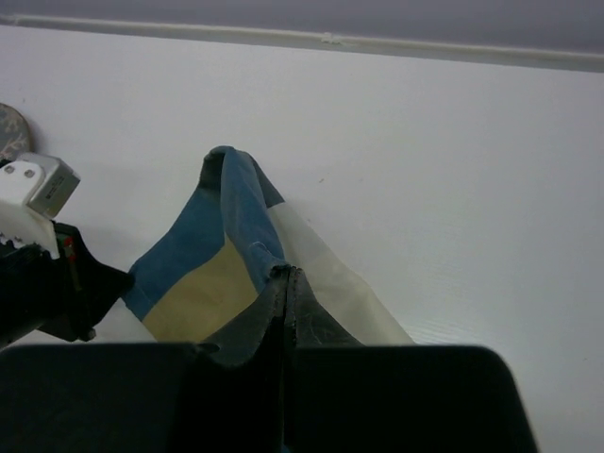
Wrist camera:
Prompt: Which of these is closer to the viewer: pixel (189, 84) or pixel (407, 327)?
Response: pixel (407, 327)

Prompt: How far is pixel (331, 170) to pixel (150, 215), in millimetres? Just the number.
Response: 220

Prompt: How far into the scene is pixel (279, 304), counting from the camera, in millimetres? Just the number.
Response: 104

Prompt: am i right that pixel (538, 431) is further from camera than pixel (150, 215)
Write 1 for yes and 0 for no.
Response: 0

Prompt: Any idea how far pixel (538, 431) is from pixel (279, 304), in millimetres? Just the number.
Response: 332

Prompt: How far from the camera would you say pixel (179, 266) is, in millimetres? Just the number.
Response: 409

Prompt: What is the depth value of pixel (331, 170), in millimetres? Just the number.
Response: 430

